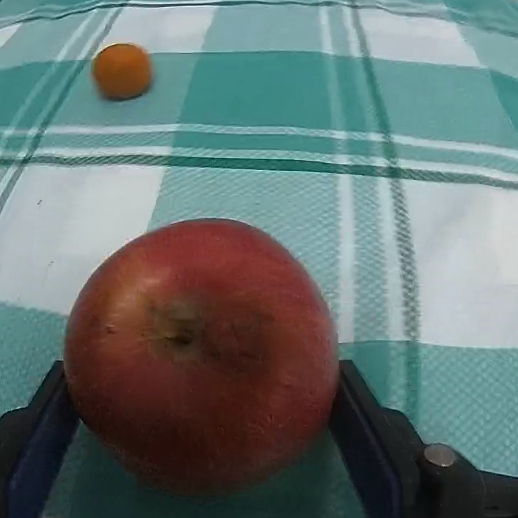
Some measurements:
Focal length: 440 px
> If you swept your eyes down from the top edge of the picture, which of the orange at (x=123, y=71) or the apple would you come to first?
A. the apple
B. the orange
B
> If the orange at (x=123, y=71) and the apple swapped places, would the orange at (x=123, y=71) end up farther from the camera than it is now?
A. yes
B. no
B
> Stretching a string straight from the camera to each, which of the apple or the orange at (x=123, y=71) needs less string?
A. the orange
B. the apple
B
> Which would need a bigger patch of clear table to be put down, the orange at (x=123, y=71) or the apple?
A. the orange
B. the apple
B
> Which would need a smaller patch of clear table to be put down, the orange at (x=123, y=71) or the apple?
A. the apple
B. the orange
B
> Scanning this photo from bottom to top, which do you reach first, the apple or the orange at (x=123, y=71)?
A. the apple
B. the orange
A
